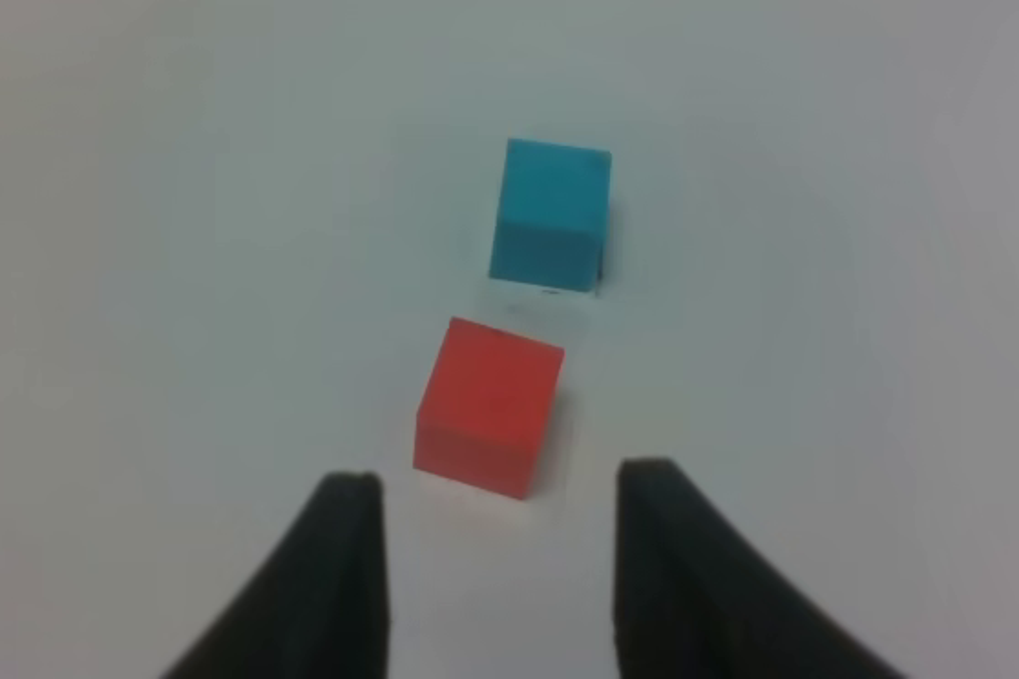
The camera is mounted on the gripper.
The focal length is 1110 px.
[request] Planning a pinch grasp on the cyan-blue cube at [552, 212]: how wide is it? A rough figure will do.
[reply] 0.04 meters
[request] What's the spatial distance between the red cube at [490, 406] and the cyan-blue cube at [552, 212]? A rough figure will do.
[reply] 0.08 meters
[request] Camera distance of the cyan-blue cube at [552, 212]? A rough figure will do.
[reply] 0.41 meters
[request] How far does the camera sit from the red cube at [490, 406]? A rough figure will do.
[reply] 0.36 meters
